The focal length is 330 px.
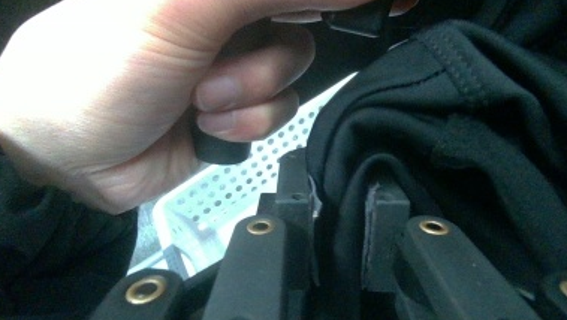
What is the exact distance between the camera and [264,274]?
0.06m

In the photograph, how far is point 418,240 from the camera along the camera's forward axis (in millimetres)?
67

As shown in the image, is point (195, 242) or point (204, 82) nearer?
point (204, 82)

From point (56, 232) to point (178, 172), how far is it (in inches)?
1.62

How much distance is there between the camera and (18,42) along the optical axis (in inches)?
3.47

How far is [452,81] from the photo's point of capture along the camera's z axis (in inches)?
3.35

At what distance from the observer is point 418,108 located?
0.287 feet

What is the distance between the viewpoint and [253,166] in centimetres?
38.8

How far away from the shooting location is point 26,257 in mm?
96

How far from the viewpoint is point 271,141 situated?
1.260ft

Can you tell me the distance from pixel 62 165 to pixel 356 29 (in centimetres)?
9.6

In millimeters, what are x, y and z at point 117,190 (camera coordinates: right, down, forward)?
(-55, 10, 109)

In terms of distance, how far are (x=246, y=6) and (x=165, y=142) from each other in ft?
0.18

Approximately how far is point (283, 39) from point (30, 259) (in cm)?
10.2

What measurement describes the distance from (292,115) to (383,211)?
0.04 m

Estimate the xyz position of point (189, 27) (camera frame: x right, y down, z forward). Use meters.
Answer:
(-0.023, -0.032, 0.079)

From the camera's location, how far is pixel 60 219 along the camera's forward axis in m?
0.10

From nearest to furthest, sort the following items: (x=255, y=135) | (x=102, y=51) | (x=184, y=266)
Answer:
(x=102, y=51)
(x=255, y=135)
(x=184, y=266)

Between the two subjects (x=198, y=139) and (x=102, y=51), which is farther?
(x=198, y=139)

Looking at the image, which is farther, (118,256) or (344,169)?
(118,256)

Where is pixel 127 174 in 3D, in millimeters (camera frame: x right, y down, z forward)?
(-51, 5, 108)

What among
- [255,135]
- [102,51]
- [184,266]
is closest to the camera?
[102,51]
